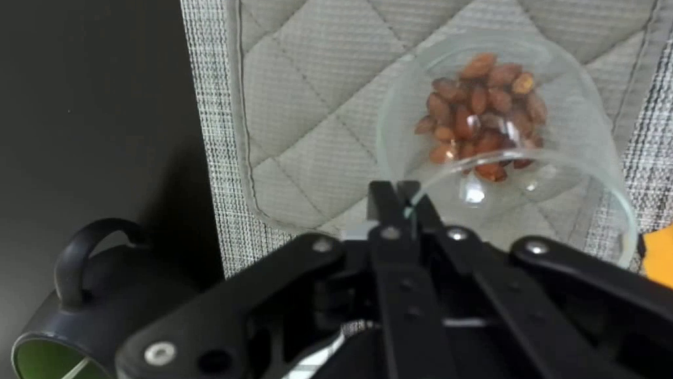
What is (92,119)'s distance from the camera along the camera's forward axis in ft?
1.075

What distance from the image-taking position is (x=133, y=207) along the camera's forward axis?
36.1 cm

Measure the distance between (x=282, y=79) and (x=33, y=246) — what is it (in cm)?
29.8

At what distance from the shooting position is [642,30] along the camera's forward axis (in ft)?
0.728

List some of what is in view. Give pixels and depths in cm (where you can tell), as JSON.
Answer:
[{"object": "glass cup", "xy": [567, 128]}, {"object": "pot holder", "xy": [344, 54], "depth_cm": 25.5}]

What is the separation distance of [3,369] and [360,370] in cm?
61.7

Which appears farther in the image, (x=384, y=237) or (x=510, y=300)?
(x=384, y=237)

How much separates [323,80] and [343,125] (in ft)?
0.094

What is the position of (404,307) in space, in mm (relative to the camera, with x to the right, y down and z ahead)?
(13, 23, 97)

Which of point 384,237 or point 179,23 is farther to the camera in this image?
point 179,23

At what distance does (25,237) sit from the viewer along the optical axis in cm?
40.8

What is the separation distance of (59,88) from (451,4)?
26.4 cm

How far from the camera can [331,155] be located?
28.7 centimetres

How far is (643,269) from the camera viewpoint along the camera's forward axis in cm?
27.3

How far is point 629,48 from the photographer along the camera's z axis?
227 mm

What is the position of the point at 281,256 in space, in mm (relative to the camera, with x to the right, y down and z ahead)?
(-14, 17, 119)

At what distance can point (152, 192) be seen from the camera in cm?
34.9

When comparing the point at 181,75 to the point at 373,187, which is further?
the point at 181,75
